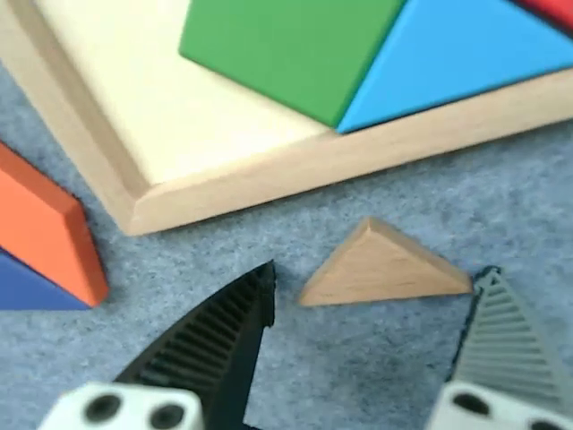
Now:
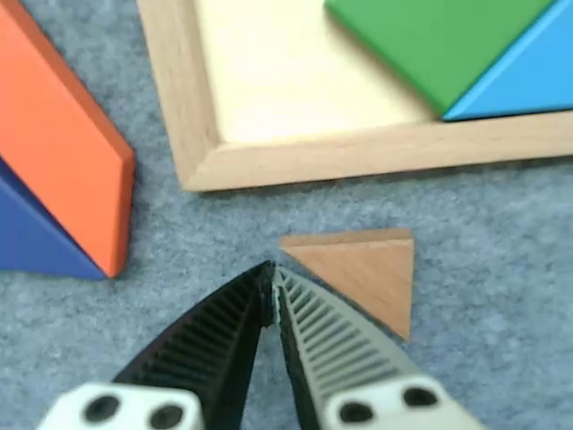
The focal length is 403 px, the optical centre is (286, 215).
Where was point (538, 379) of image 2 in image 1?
hidden
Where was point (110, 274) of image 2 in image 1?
[94, 305]
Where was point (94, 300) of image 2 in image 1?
[98, 320]
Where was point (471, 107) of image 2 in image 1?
[357, 118]
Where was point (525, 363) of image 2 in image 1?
hidden
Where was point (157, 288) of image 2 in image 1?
[142, 304]
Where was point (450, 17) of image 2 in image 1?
[308, 36]
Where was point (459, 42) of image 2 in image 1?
[325, 58]
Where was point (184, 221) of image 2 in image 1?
[144, 251]
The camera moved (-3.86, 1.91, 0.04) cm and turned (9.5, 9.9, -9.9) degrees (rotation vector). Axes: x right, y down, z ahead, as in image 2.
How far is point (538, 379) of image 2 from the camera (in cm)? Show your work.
In image 1: hidden, so can't triangulate
Depth by eye ≈ 12.9 cm
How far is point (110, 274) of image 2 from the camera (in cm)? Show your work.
In image 1: (94, 305)
Lens distortion: small
Corrected for the turn = (94, 305) rotated by (-9.5, -9.9, 9.9) degrees = (-34, 346)
Parallax in x = -34 - 110 = -144 px
Pixels from centre = -34 - 286 = -320 px
Depth = (focal length × move right - pixels from centre × move ahead) / parallax = (403 × (-3.86) - (-320) × 0.04) / (-144) = (-1555.58 - (-12.8)) / (-144) = -1542.78 / (-144) = 10.7 cm
